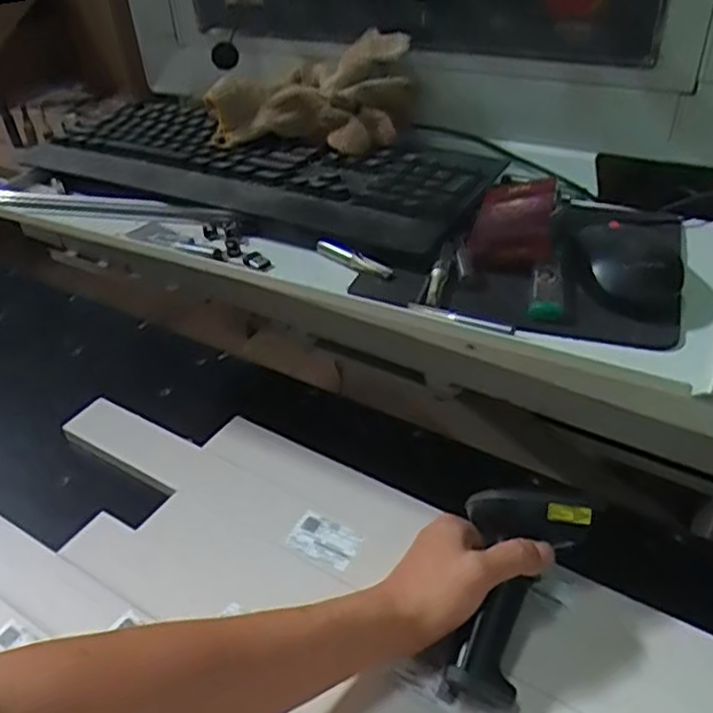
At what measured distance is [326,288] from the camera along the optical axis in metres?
0.494

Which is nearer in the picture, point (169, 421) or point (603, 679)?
point (603, 679)

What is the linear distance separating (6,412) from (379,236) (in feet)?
1.750

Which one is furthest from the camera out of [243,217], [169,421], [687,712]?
[169,421]

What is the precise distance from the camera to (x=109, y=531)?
0.613m

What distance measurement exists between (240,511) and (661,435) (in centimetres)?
58.0

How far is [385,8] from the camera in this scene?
567 millimetres

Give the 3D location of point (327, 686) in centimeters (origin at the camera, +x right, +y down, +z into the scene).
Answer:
(-1.8, 20.5, 43.2)

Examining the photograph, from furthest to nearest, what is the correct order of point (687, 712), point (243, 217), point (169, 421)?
point (169, 421) → point (243, 217) → point (687, 712)

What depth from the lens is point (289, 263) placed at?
52.0cm

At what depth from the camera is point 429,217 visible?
0.502m

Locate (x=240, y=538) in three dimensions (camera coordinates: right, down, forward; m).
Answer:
(-0.105, 0.165, 0.629)

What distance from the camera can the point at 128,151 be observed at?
676mm

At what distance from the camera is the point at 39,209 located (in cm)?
64.6

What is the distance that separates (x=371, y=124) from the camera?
56.7cm

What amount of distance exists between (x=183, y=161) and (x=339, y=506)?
32.9cm

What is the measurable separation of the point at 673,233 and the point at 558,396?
1.396 ft

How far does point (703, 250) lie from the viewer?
1.633 ft

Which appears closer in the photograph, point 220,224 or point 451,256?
point 451,256

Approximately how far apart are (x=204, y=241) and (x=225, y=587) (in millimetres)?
303

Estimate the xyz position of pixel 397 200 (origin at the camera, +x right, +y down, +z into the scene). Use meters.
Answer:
(0.030, -0.116, 0.515)

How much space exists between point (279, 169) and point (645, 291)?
0.962ft

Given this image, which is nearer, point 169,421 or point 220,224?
point 220,224
